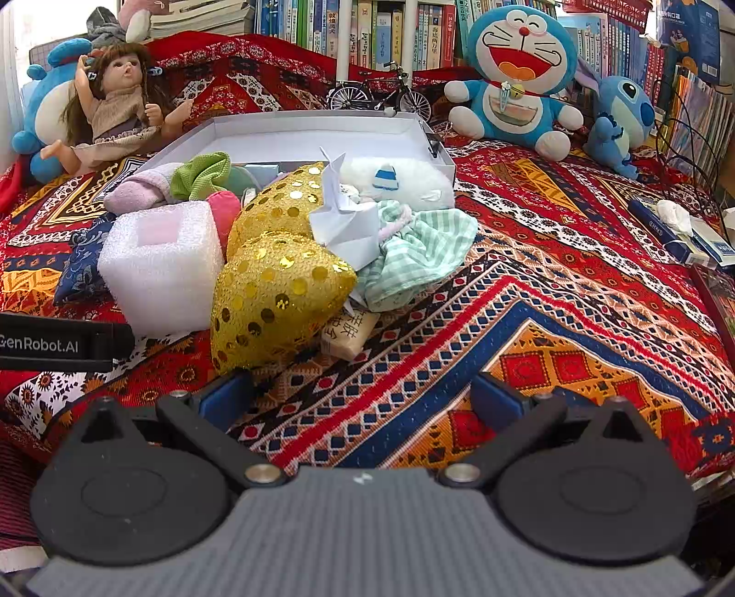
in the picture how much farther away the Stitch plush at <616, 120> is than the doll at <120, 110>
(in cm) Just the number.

5.5

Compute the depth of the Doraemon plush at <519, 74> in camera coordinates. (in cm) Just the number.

38.3

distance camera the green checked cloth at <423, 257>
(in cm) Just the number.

16.7

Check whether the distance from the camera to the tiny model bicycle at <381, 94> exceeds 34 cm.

yes

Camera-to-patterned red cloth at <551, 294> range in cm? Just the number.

20.3

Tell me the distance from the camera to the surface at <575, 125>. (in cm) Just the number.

40.1

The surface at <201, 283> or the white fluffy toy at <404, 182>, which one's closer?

surface at <201, 283>

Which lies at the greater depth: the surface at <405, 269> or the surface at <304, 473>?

surface at <405, 269>

